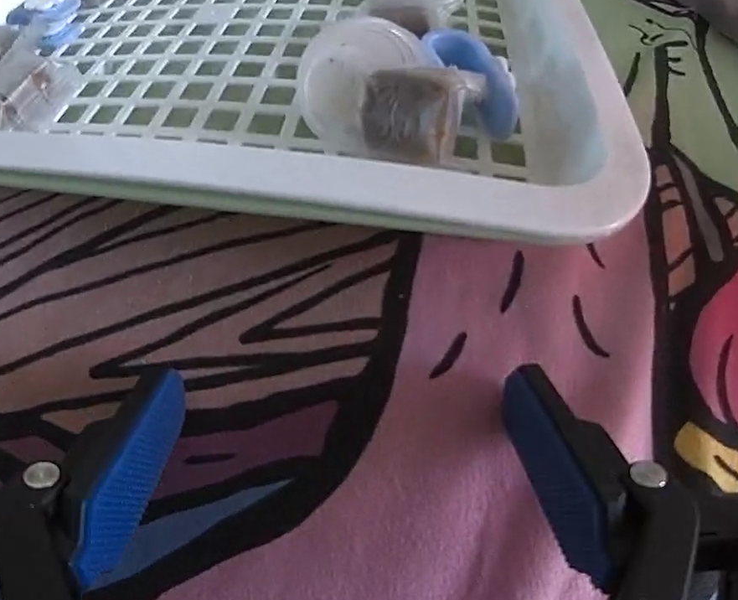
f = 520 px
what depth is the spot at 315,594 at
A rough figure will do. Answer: Relative to the camera, the spot at 315,594 sits at a depth of 10 centimeters.
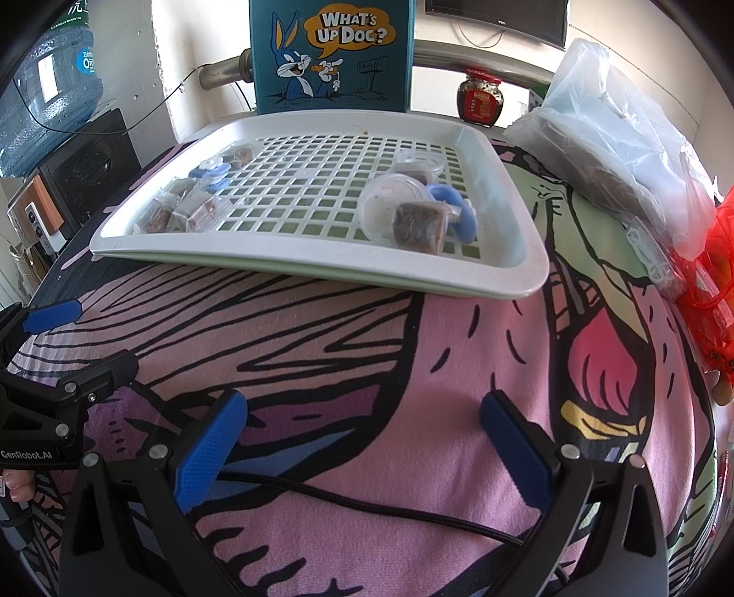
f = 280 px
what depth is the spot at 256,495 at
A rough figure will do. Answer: Relative to the camera, the spot at 256,495 sits at a depth of 9 centimeters.
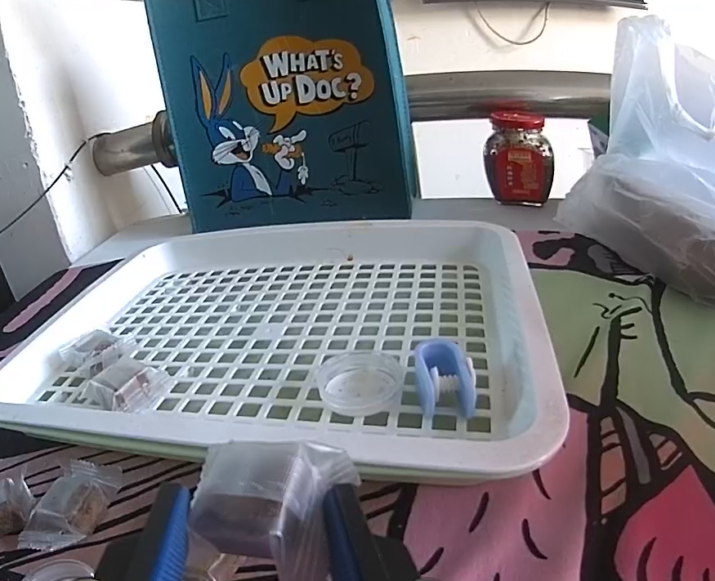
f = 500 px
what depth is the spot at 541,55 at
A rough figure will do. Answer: Relative to the camera, the spot at 541,55 sits at a depth of 143 centimeters.
